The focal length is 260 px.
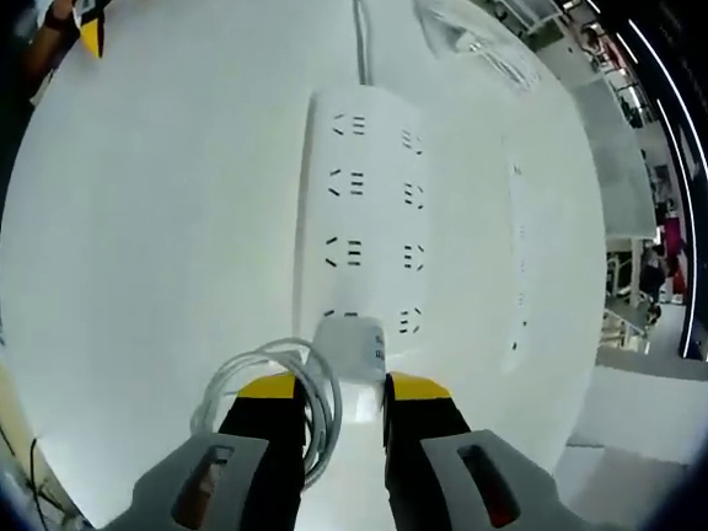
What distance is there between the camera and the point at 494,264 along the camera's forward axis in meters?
0.25

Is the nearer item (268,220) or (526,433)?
(268,220)

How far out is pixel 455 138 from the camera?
236 mm

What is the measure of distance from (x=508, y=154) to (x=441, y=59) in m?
0.15

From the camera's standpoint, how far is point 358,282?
16.1 cm

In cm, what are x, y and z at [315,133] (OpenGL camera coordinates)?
(-2.8, 9.8, -17.3)

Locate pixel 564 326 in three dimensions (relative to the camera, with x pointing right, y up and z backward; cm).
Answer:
(38.5, -11.1, -34.8)

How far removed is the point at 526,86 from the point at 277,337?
21.08 inches

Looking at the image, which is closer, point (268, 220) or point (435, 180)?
point (268, 220)

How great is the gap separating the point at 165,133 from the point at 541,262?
1.474 ft

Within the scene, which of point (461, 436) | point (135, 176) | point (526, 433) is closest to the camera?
point (461, 436)

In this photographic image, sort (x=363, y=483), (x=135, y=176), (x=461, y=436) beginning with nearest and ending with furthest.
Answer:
(x=461, y=436) < (x=135, y=176) < (x=363, y=483)

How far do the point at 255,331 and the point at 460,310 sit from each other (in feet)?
0.60

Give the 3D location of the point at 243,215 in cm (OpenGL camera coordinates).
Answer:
(-7.4, 3.4, -16.3)

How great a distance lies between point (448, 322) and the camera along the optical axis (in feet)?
0.74

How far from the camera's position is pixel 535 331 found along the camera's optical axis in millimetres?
296

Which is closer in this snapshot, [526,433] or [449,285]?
[449,285]

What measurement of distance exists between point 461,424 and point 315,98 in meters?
0.23

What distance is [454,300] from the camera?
0.23 m

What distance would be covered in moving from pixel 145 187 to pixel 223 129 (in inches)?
2.81

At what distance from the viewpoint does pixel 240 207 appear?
0.16 metres

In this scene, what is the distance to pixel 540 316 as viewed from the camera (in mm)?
301

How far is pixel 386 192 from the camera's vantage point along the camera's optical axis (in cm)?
17.0
